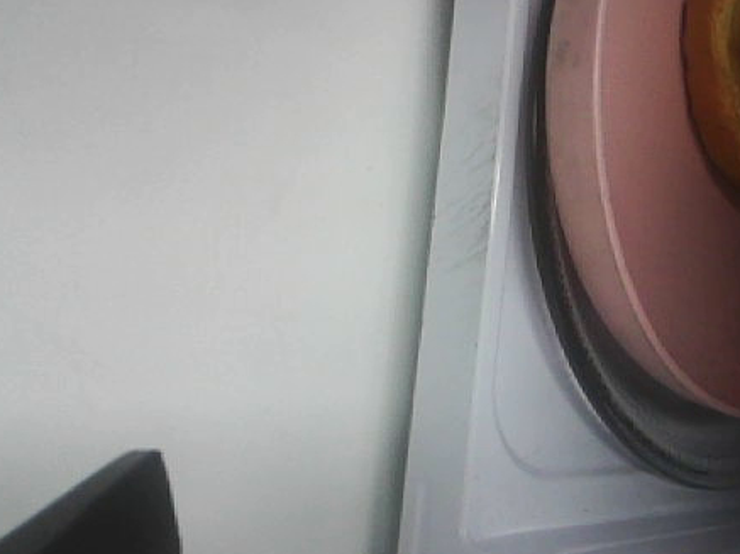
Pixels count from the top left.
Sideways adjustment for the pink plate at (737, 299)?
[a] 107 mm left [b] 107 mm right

b

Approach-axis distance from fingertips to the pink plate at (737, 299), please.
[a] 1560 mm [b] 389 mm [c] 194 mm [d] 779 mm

c

